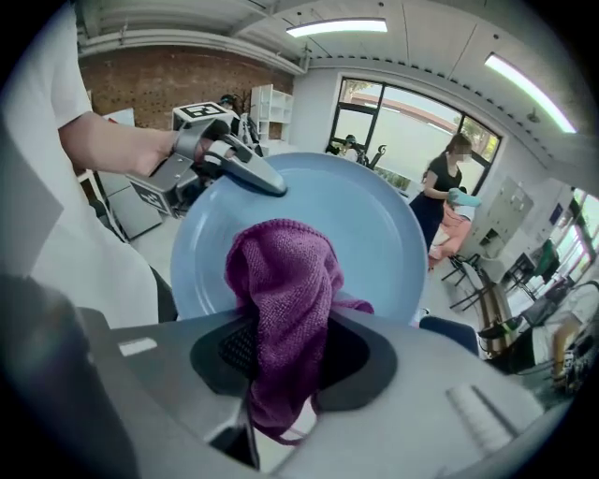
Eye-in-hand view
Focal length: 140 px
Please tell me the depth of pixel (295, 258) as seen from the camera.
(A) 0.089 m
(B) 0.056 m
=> A
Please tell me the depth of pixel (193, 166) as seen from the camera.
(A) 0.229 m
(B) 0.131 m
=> B
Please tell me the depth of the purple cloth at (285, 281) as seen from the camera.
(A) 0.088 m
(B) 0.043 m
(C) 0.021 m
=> A
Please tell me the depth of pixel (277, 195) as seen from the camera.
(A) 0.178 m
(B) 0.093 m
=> A
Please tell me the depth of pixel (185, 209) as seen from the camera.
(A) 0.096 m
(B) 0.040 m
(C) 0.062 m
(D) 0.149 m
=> D
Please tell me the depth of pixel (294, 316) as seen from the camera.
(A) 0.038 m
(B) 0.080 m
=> B
